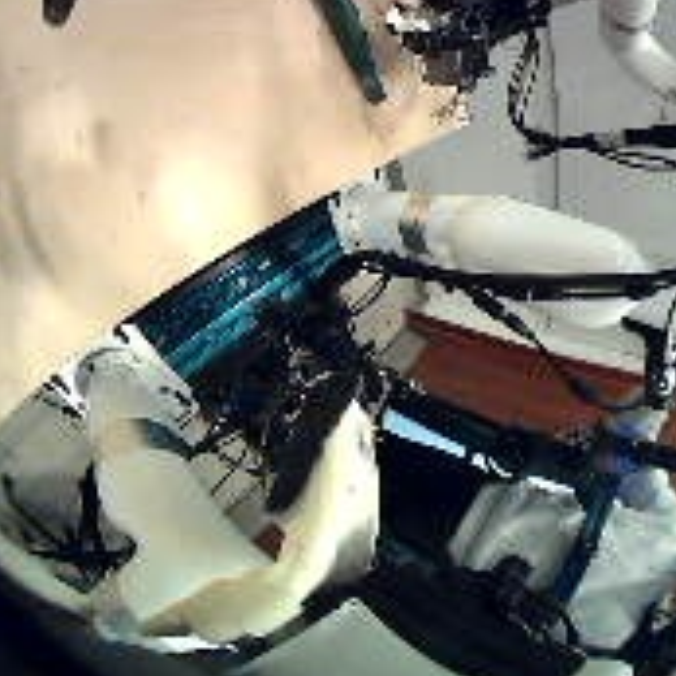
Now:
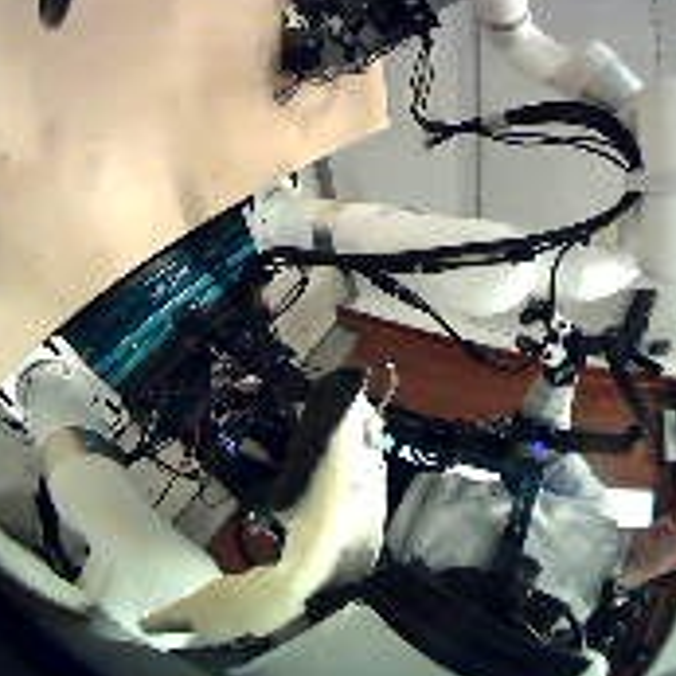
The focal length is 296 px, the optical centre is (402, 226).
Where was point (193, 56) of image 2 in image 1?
[278, 49]
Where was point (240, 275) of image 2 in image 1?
[325, 271]
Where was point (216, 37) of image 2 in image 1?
[300, 31]
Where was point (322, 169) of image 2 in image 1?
[398, 165]
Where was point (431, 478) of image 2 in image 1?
[502, 489]
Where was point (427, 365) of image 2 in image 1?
[493, 370]
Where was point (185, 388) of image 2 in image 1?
[256, 383]
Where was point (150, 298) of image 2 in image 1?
[231, 290]
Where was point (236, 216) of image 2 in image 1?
[320, 211]
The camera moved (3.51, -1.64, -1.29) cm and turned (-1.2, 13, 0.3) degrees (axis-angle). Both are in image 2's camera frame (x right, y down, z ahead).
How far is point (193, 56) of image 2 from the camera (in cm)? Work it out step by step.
Same point in image 1: (278, 49)
Lens distortion: too large to triangulate
Estimated depth ≈ 28.5 cm
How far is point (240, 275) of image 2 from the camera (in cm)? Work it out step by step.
Same point in image 1: (325, 271)
Lens distortion: too large to triangulate
Estimated depth ≈ 46.5 cm
